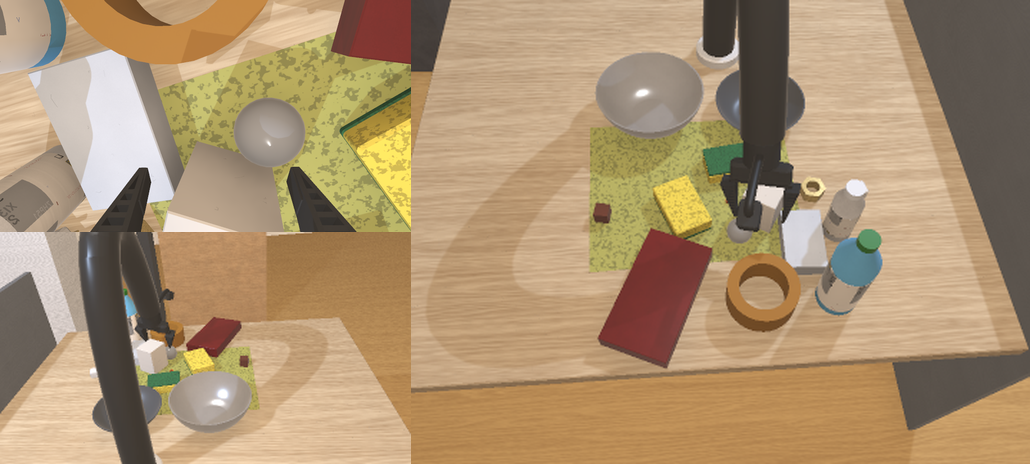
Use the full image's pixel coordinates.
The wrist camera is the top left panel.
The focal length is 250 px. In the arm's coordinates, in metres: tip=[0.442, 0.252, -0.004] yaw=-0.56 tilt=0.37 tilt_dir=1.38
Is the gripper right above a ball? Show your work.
Ball: pixel (269, 132)
Going straight down, the gripper lands at: (226, 132)
Gap right in the picture ~ 0.026 m
Gap up in the picture ~ 0.020 m
Picture right, in the arm's axes = (cos(yaw), sin(yaw)) = (cos(-0.56), sin(-0.56)) = (0.847, -0.531)
Picture up, in the arm's axes = (-sin(yaw), cos(yaw)) = (0.531, 0.847)
Move = gap right * picture right + gap up * picture up = 0.026 * (0.847, -0.531) + 0.020 * (0.531, 0.847) = (0.033, 0.003) m
New position = tip + move = (0.442, 0.252) + (0.033, 0.003) = (0.475, 0.255) m
Length of the move = sqrt(0.033**2 + 0.003**2) = 0.033 m
Lined up (within 0.02 m)? 0.033 >= 0.02, so no
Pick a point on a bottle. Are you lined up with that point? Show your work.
Bottle: pixel (40, 193)
Going straight down, the gripper lands at: (226, 132)
Gap right in the picture ~ -0.115 m
Gap up in the picture ~ -0.025 m
Picture right, in the arm's axes = (cos(yaw), sin(yaw)) = (cos(-0.56), sin(-0.56)) = (0.847, -0.531)
Picture up, in the arm's axes = (-sin(yaw), cos(yaw)) = (0.531, 0.847)
Move = gap right * picture right + gap up * picture up = -0.115 * (0.847, -0.531) + (-0.025) * (0.531, 0.847) = (-0.111, 0.040) m
New position = tip + move = (0.442, 0.252) + (-0.111, 0.040) = (0.331, 0.292) m
Length of the move = sqrt((-0.111)**2 + 0.040**2) = 0.118 m
Lined up (within 0.02 m)? 0.118 >= 0.02, so no
